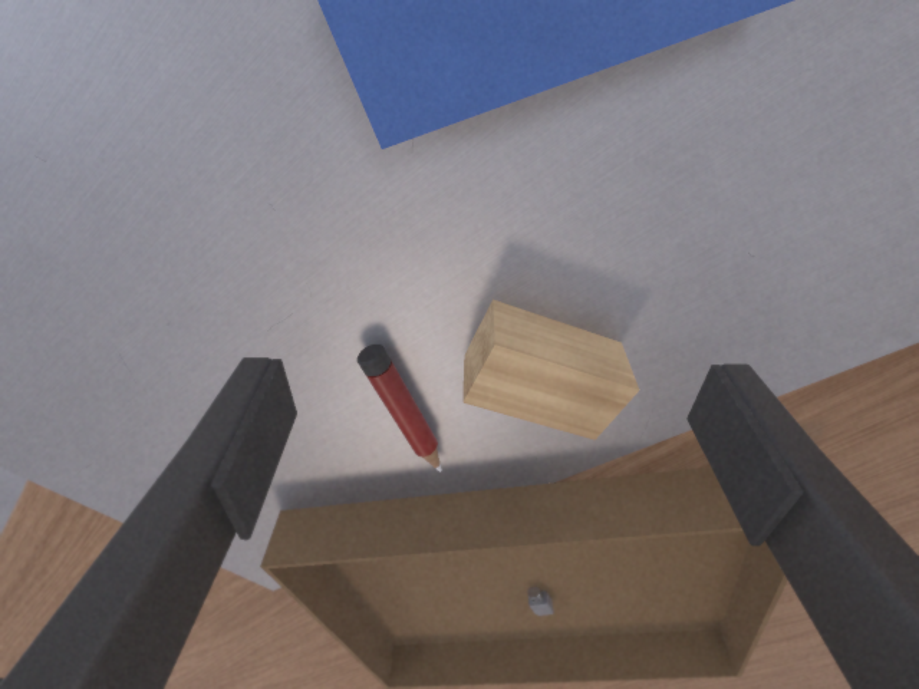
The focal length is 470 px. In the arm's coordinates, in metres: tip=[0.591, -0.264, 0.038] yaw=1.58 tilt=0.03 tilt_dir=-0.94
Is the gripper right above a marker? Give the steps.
Marker: pixel (399, 402)
Where the gripper would land: (488, 246)
Error right in the image ≈ -0.039 m
Error up in the image ≈ -0.078 m
Image right, in the arm's axes = (cos(yaw), sin(yaw)) = (cos(1.58), sin(1.58)) = (-0.009, 1.000)
Image up, in the arm's axes = (-sin(yaw), cos(yaw)) = (-1.000, -0.009)
Move = error right * image right + error up * image up = -0.039 * (-0.009, 1.000) + (-0.078) * (-1.000, -0.009) = (0.078, -0.038) m
Target = tip + move = (0.591, -0.264) + (0.078, -0.038) = (0.669, -0.302) m
Length of the move = sqrt(0.078^2 + (-0.038)^2) = 0.087 m
Lined up (within 0.02 m)? 0.087 >= 0.02, so no
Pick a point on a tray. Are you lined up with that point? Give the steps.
Tray: pixel (484, 599)
Where the gripper would land: (488, 246)
Error right in the image ≈ 0.015 m
Error up in the image ≈ -0.321 m
Image right, in the arm's axes = (cos(yaw), sin(yaw)) = (cos(1.58), sin(1.58)) = (-0.009, 1.000)
Image up, in the arm's axes = (-sin(yaw), cos(yaw)) = (-1.000, -0.009)
Move = error right * image right + error up * image up = 0.015 * (-0.009, 1.000) + (-0.321) * (-1.000, -0.009) = (0.321, 0.018) m
Target = tip + move = (0.591, -0.264) + (0.321, 0.018) = (0.912, -0.246) m
Length of the move = sqrt(0.321^2 + 0.018^2) = 0.322 m
Lined up (within 0.02 m)? 0.322 >= 0.02, so no
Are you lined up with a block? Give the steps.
Block: pixel (546, 372)
Where the gripper would land: (488, 246)
Error right in the image ≈ 0.025 m
Error up in the image ≈ -0.038 m
Image right, in the arm's axes = (cos(yaw), sin(yaw)) = (cos(1.58), sin(1.58)) = (-0.009, 1.000)
Image up, in the arm's axes = (-sin(yaw), cos(yaw)) = (-1.000, -0.009)
Move = error right * image right + error up * image up = 0.025 * (-0.009, 1.000) + (-0.038) * (-1.000, -0.009) = (0.038, 0.025) m
Target = tip + move = (0.591, -0.264) + (0.038, 0.025) = (0.629, -0.239) m
Length of the move = sqrt(0.038^2 + 0.025^2) = 0.045 m
Lined up (within 0.02 m)? 0.045 >= 0.02, so no
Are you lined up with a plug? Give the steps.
Plug: pixel (540, 602)
Where the gripper would land: (488, 246)
Error right in the image ≈ 0.057 m
Error up in the image ≈ -0.300 m
Image right, in the arm's axes = (cos(yaw), sin(yaw)) = (cos(1.58), sin(1.58)) = (-0.009, 1.000)
Image up, in the arm's axes = (-sin(yaw), cos(yaw)) = (-1.000, -0.009)
Move = error right * image right + error up * image up = 0.057 * (-0.009, 1.000) + (-0.300) * (-1.000, -0.009) = (0.299, 0.060) m
Target = tip + move = (0.591, -0.264) + (0.299, 0.060) = (0.890, -0.204) m
Length of the move = sqrt(0.299^2 + 0.060^2) = 0.305 m
Lined up (within 0.02 m)? 0.305 >= 0.02, so no
